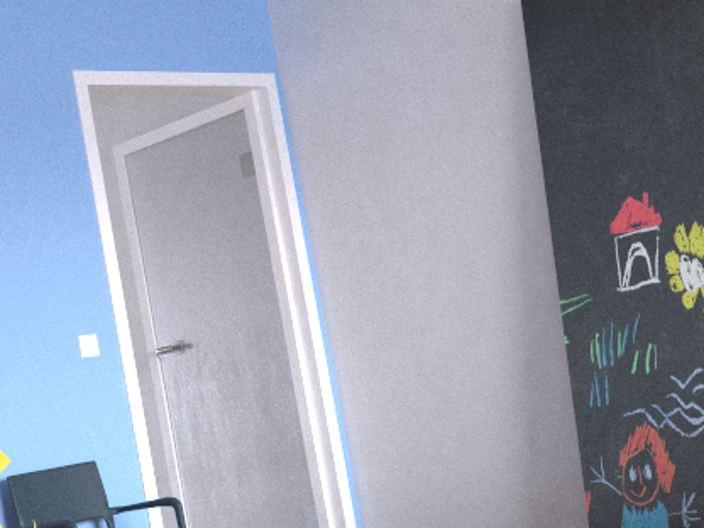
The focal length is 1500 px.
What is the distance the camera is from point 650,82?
5045 millimetres

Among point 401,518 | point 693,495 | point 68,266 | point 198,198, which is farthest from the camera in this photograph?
point 198,198

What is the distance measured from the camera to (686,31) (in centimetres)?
496

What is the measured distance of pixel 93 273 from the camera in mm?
5492

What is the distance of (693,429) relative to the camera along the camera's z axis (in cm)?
489

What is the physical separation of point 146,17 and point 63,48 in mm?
444

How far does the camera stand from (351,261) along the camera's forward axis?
6.14 meters

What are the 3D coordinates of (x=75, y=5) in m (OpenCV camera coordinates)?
(-1.05, -0.98, 5.67)

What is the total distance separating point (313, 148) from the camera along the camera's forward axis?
20.5 ft

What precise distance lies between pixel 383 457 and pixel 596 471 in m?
1.17

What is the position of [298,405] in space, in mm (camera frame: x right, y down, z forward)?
(-222, 588, 6234)

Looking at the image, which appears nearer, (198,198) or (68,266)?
(68,266)

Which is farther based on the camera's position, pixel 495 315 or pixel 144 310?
pixel 144 310

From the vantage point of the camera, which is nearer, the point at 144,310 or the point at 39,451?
the point at 39,451

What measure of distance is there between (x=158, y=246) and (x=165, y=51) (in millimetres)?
1122

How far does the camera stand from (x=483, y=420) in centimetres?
572

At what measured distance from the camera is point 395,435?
6033mm

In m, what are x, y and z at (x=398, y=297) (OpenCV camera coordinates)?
(0.18, 0.13, 5.97)

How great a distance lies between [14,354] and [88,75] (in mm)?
1147

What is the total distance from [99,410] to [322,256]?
1.30 metres

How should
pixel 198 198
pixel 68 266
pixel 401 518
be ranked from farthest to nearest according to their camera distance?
pixel 198 198 > pixel 401 518 > pixel 68 266

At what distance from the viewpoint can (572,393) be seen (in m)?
5.21

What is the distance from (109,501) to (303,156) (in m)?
1.75
